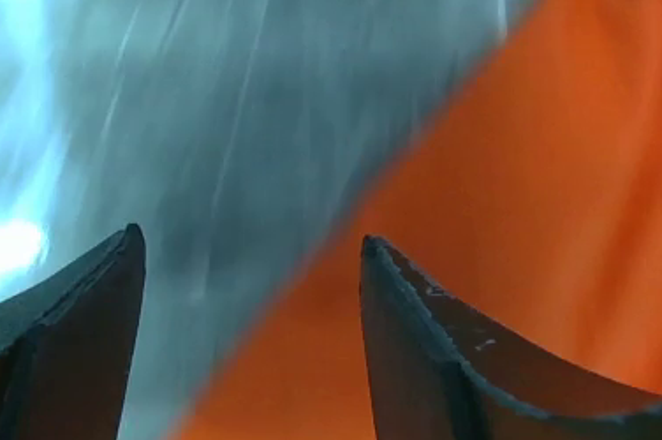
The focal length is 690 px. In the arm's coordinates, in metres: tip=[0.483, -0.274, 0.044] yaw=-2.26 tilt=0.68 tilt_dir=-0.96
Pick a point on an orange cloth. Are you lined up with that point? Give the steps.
Orange cloth: pixel (625, 189)
Going straight down, the gripper lands at: (237, 222)
Gap right in the picture ~ 0.098 m
Gap up in the picture ~ 0.007 m
Picture right, in the arm's axes = (cos(yaw), sin(yaw)) = (cos(-2.26), sin(-2.26)) = (-0.636, -0.772)
Picture up, in the arm's axes = (-sin(yaw), cos(yaw)) = (0.772, -0.636)
Move = gap right * picture right + gap up * picture up = 0.098 * (-0.636, -0.772) + 0.007 * (0.772, -0.636) = (-0.057, -0.080) m
Target = tip + move = (0.483, -0.274) + (-0.057, -0.080) = (0.426, -0.354) m
Length of the move = sqrt((-0.057)**2 + (-0.080)**2) = 0.098 m
Lined up (within 0.02 m)? 0.098 >= 0.02, so no
